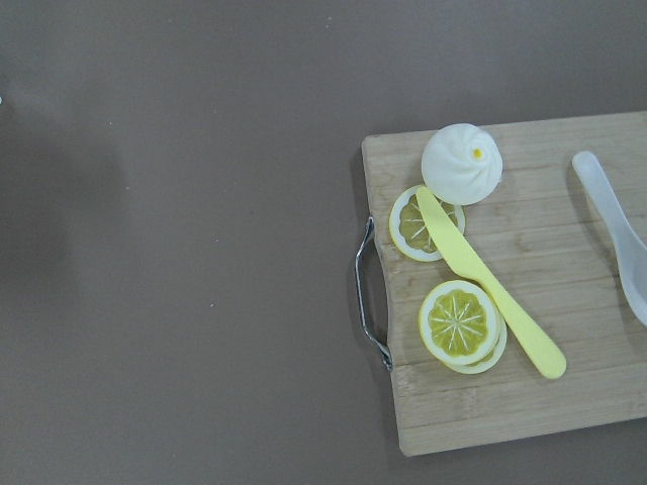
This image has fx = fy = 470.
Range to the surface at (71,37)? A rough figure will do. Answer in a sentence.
The surface at (71,37) lies at roughly 37 centimeters from the camera.

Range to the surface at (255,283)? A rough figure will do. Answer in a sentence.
The surface at (255,283) lies at roughly 36 centimeters from the camera.

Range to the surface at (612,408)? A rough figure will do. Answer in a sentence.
The surface at (612,408) lies at roughly 36 centimeters from the camera.

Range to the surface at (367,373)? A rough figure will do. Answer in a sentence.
The surface at (367,373) lies at roughly 36 centimeters from the camera.

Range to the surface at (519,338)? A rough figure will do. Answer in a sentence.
The surface at (519,338) lies at roughly 35 centimeters from the camera.

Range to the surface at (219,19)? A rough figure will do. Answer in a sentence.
The surface at (219,19) lies at roughly 38 centimeters from the camera.

